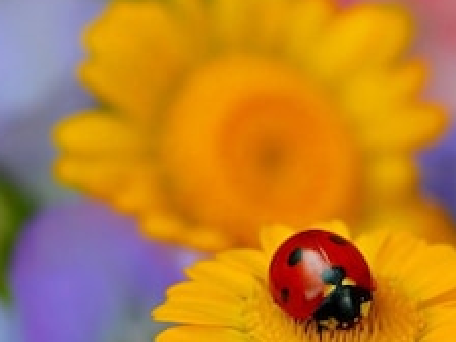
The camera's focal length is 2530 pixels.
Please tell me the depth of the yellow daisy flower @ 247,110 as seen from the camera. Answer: About 21.2 centimeters
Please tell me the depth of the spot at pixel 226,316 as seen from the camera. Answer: About 16.1 centimeters
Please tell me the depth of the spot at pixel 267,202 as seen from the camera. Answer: About 20.9 centimeters
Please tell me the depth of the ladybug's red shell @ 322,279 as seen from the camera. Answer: About 15.7 centimeters
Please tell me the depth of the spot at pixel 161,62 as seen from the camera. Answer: About 20.8 centimeters
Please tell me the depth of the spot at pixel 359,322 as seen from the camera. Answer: About 15.8 centimeters
